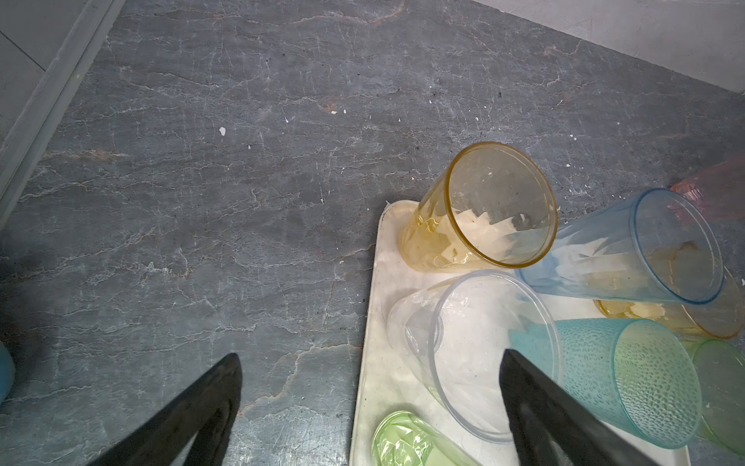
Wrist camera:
Along the approach direction, how far must the gripper still advance to reach the pale blue tumbler located at (640, 249)?
A) 0.06 meters
B) 0.10 meters
B
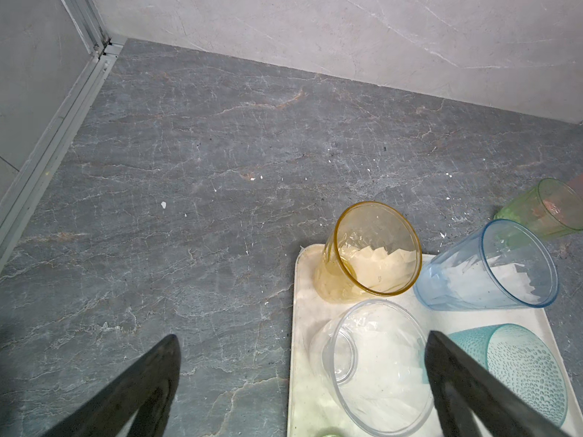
Along the approach direction, how far must the gripper still advance to reach the tray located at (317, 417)?
A) 0.09 meters
B) 0.13 meters
C) 0.18 meters
A
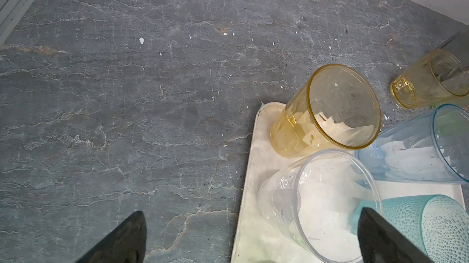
Along the approach direction, how far must the gripper still advance to reach the beige tray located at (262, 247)?
A) 0.17 meters
B) 0.11 meters
B
